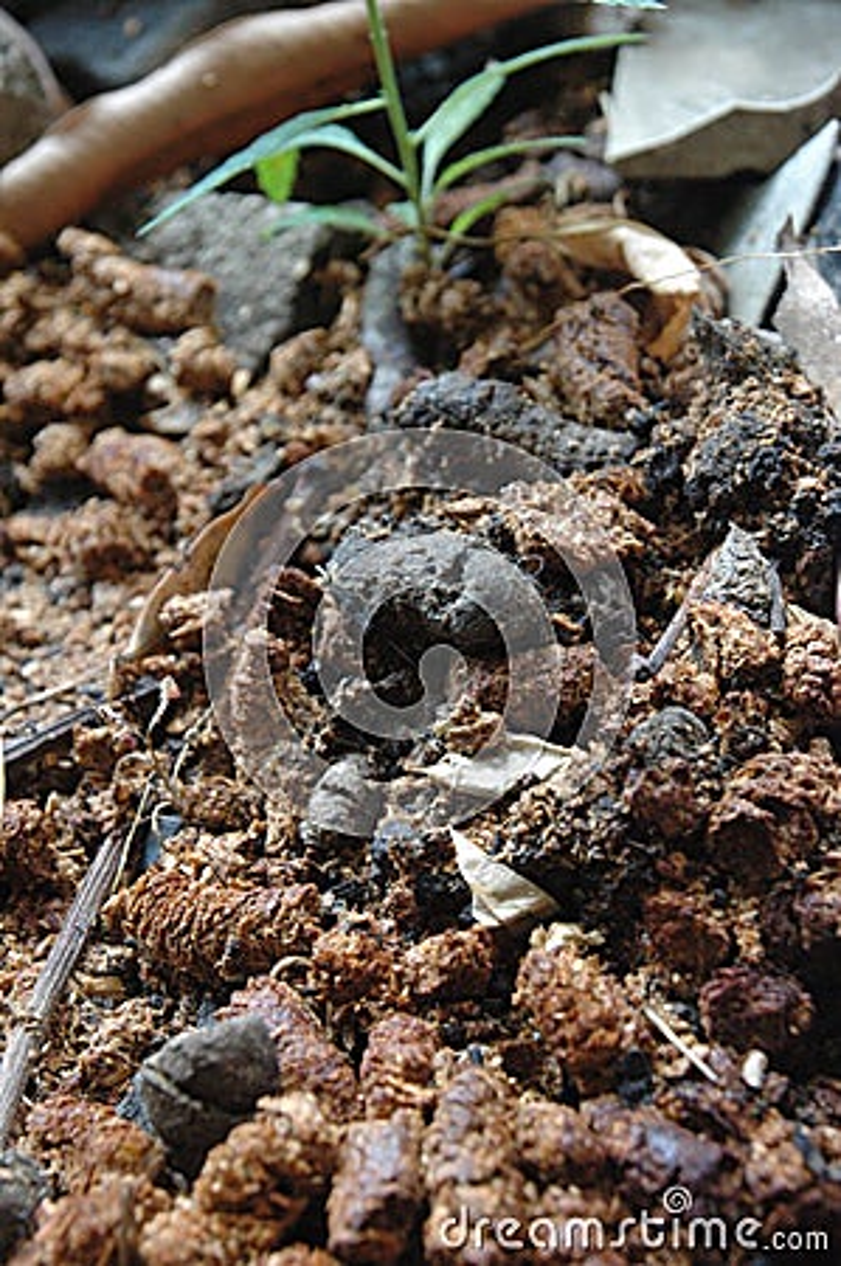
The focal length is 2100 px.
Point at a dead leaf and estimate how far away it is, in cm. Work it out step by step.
Pixel: (184, 578)
Endpoints: (122, 662), (260, 485)
Span in pixels = √((260 - 122)² + (662 - 485)²) = 224 px
True span ≈ 3.5 cm
Distance = focal length · true span / span in pixels = 2100 · 3.5 / 224 = 32.8 cm
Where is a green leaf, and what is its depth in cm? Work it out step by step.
Pixel: (260, 153)
Endpoints: (139, 229), (378, 97)
Span in pixels = √((378 - 139)² + (229 - 97)²) = 273 px
True span ≈ 4.4 cm
Distance = focal length · true span / span in pixels = 2100 · 4.4 / 273 = 33.8 cm
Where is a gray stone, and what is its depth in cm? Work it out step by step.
Pixel: (243, 268)
Endpoints: (161, 203), (316, 322)
Span in pixels = √((316 - 161)² + (322 - 203)²) = 195 px
True span ≈ 3.5 cm
Distance = focal length · true span / span in pixels = 2100 · 3.5 / 195 = 37.7 cm
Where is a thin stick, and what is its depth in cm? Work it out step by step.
Pixel: (679, 1042)
Endpoints: (642, 1008), (715, 1078)
Span in pixels = √((715 - 642)² + (1078 - 1008)²) = 101 px
True span ≈ 1.2 cm
Distance = focal length · true span / span in pixels = 2100 · 1.2 / 101 = 25.0 cm
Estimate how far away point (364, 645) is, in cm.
29.7
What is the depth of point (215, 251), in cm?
38.7
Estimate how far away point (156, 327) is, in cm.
38.1
